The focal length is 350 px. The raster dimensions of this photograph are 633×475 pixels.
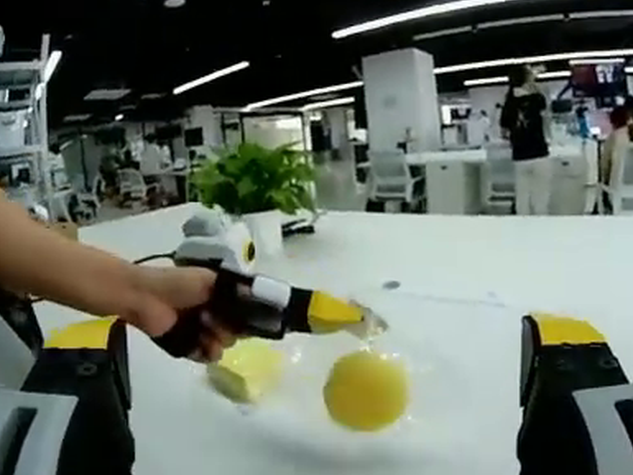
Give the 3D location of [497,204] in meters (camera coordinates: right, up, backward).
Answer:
(1.696, 0.250, -2.956)

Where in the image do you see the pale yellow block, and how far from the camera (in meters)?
(244, 368), 0.418 meters

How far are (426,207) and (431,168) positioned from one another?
1.319 feet

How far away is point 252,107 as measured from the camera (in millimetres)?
5453

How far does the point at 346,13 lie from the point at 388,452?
4.384 meters

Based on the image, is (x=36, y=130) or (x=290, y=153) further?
(x=36, y=130)

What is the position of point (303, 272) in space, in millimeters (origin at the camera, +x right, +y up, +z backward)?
(-32, -84, -844)

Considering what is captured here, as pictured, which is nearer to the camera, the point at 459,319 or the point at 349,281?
the point at 459,319

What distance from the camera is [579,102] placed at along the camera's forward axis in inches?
93.39

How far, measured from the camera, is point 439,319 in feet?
1.794

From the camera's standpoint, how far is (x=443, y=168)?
3099mm

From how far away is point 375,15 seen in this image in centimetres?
362.4

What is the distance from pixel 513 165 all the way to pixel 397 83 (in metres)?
3.405

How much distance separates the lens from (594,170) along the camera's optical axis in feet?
8.087

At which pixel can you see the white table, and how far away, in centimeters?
[584, 267], 57.5 centimeters

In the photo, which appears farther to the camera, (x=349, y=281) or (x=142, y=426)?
(x=349, y=281)

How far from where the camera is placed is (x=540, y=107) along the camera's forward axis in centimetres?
223.1

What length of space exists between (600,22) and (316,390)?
6381mm

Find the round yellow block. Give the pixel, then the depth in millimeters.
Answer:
(365,390), 267 millimeters

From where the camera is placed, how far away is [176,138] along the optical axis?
17.759 feet
